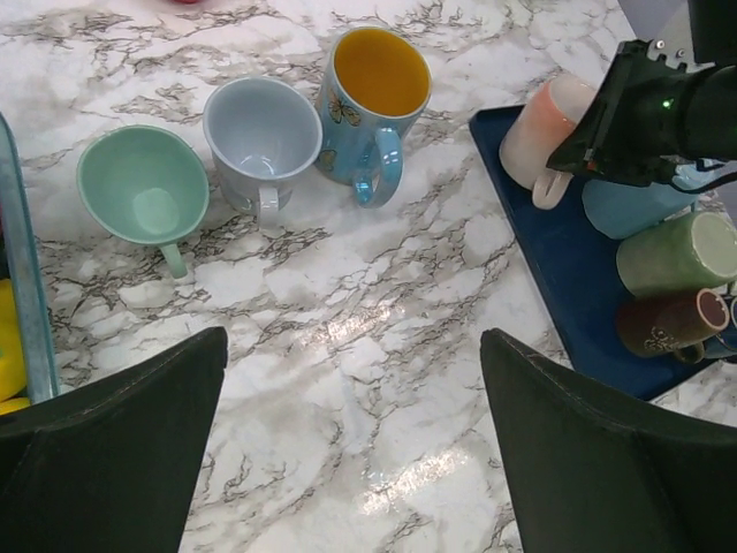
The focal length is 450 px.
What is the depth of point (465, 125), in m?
0.513
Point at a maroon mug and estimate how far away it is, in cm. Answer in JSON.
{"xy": [661, 325], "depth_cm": 45.4}
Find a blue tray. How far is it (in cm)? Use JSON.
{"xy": [569, 256], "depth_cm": 50.7}
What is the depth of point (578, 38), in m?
0.615
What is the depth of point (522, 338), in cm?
46.1
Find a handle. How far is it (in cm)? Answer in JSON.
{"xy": [387, 141], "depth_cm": 34.8}
